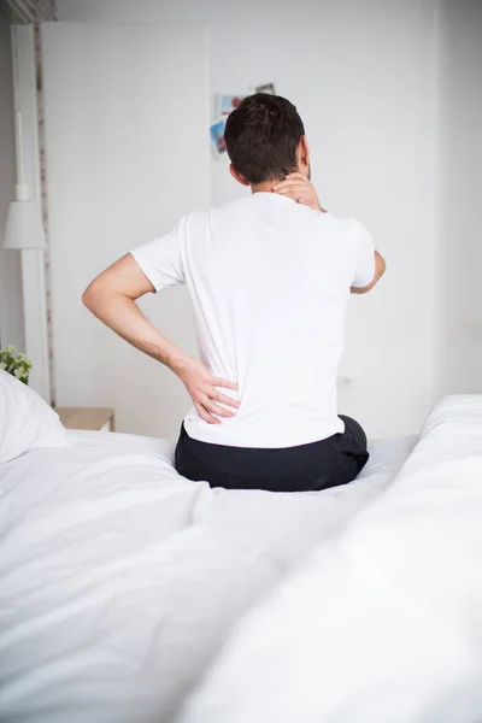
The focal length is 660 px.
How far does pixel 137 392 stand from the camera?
3139 millimetres

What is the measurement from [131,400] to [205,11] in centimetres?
207

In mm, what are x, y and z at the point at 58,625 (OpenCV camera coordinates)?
(-219, 318, 788)

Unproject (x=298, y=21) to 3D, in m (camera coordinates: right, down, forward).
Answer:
(0.30, -1.78, 3.42)

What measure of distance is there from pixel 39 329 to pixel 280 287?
6.65 feet

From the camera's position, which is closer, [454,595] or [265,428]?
[454,595]

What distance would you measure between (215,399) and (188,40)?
7.39ft

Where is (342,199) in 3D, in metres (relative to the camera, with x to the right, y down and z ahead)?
(0.55, -0.87, 3.53)

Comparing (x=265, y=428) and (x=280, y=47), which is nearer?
(x=265, y=428)

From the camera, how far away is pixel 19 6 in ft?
9.21

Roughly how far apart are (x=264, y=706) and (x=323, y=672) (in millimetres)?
65

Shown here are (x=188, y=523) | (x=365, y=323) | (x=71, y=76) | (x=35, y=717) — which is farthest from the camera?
(x=365, y=323)

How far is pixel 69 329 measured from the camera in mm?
3064

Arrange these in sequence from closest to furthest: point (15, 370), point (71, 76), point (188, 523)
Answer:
point (188, 523) → point (15, 370) → point (71, 76)

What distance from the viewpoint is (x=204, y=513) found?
1066mm

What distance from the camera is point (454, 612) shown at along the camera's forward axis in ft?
2.21

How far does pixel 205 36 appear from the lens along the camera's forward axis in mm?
2936

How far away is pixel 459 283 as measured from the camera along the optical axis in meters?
3.23

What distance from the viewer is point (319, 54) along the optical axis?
11.3ft

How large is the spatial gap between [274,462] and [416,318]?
253cm

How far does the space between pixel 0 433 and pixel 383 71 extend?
117 inches

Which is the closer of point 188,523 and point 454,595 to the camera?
point 454,595

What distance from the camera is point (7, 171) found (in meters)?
3.00
